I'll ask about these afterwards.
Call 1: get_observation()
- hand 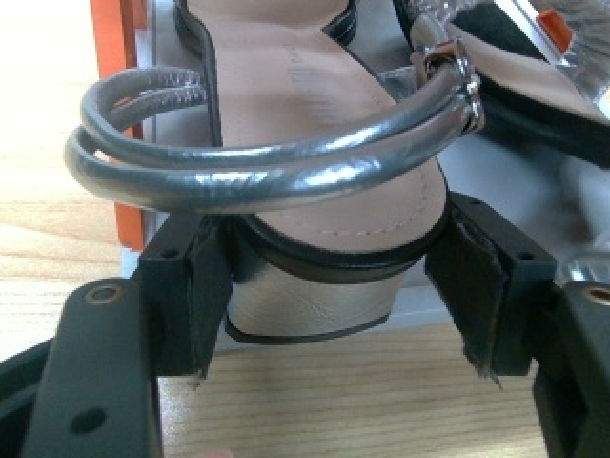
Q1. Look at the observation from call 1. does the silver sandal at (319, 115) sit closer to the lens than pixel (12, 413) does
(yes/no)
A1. no

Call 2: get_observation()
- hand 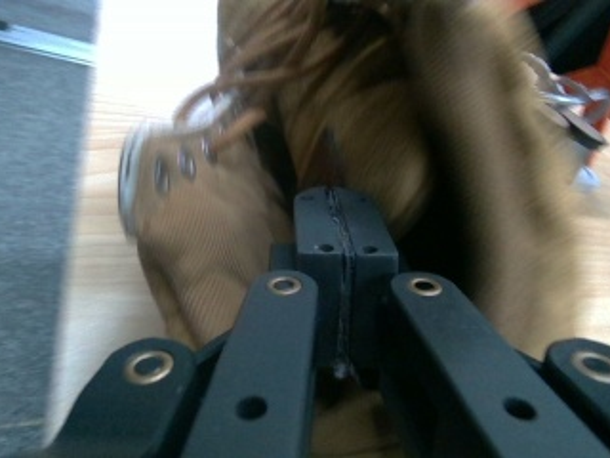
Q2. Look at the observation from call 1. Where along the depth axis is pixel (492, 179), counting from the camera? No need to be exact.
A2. 18 centimetres

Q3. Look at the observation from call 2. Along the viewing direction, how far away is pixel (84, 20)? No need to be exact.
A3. 123 centimetres

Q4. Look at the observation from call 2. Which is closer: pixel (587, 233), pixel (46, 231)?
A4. pixel (587, 233)

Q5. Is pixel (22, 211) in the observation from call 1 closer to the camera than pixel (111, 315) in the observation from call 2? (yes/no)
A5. yes

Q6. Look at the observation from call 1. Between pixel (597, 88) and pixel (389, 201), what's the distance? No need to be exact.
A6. 17 centimetres

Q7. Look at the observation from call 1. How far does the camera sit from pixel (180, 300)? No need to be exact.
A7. 7 centimetres

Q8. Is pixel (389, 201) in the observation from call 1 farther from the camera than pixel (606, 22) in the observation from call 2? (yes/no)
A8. no

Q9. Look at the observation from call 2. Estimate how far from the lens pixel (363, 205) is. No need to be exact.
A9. 11 centimetres

